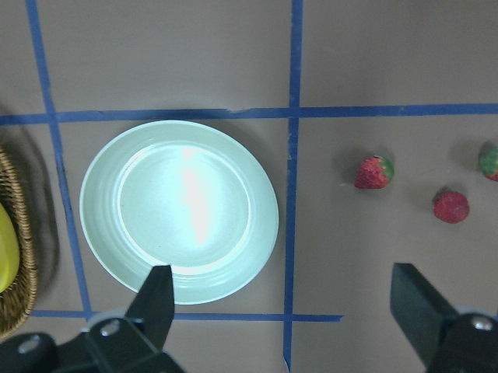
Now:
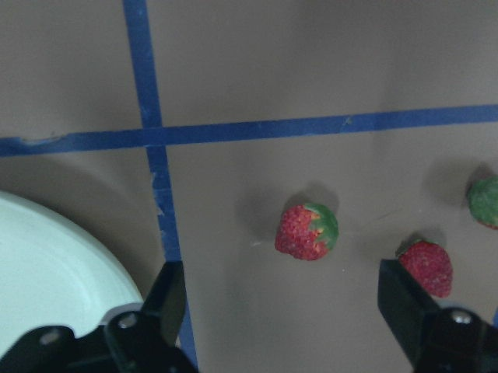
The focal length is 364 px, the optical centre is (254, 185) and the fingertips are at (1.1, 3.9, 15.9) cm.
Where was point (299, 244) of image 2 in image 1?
[371, 175]
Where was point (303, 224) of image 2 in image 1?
[374, 164]
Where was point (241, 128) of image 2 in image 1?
[341, 110]
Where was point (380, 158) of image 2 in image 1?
[422, 133]
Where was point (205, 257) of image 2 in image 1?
[310, 190]
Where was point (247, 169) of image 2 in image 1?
[342, 134]
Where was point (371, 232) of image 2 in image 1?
[416, 183]
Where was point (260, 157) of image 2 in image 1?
[350, 128]
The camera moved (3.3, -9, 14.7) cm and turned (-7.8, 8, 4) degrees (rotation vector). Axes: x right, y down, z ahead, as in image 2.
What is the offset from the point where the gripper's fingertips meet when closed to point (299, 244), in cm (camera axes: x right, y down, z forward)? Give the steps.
Same point in image 1: (371, 175)
Lens distortion: small
Without the rotation = (371, 175) rotated by (7.8, -8, -4) degrees = (316, 120)
Parallax in y = 120 - 244 = -124 px
Pixels from centre = 120 - 185 = -65 px
Depth = (focal length * move down - pixels from centre * move ahead) / parallax = (364 * (-9) - (-65) * 14.7) / (-124) = (-3276 - (-955.5)) / (-124) = -2320.5 / (-124) = 18.7 cm
Right of the camera = (x - centre x) * depth / focal length = (299 - 254) * 18.7 / 364 = 2.3 cm
Down from the camera = (y - centre y) * depth / focal length = (244 - 185) * 18.7 / 364 = 3.0 cm
Offset = (right, down, depth) - fingertips = (2.3, 3.0, 18.7) - (1.1, 3.9, 15.9) = (1.2, -0.9, 2.8) cm
Between the fingers? no
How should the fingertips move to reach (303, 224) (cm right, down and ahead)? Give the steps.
Same point in image 1: (374, 164)
Lens distortion: small
Without the rotation = (374, 164) rotated by (7.8, -8, -4) degrees = (318, 109)
Parallax in y = 109 - 224 = -115 px
Pixels from centre = 109 - 185 = -76 px
Depth = (focal length * move down - pixels from centre * move ahead) / parallax = (364 * (-9) - (-76) * 14.7) / (-115) = (-3276 - (-1117.2)) / (-115) = -2158.8 / (-115) = 18.8 cm
Right of the camera = (x - centre x) * depth / focal length = (303 - 254) * 18.8 / 364 = 2.5 cm
Down from the camera = (y - centre y) * depth / focal length = (224 - 185) * 18.8 / 364 = 2.0 cm
Offset = (right, down, depth) - fingertips = (2.5, 2.0, 18.8) - (1.1, 3.9, 15.9) = (1.4, -1.9, 2.9) cm
Between the fingers? no
